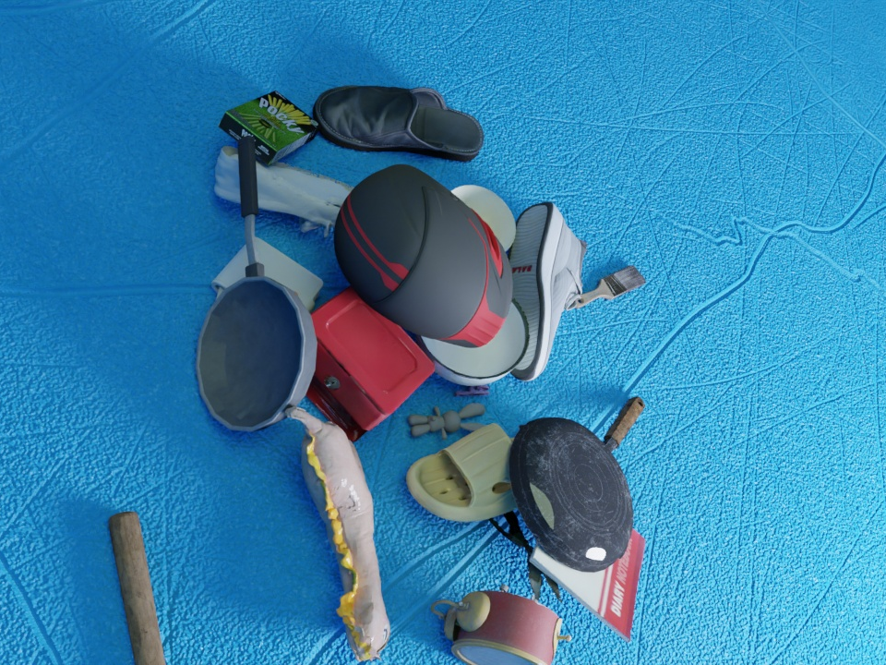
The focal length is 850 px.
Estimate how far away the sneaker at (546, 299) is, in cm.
121.7
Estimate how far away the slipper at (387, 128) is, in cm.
124.2
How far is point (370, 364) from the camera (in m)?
0.990
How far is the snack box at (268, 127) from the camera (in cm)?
113.5
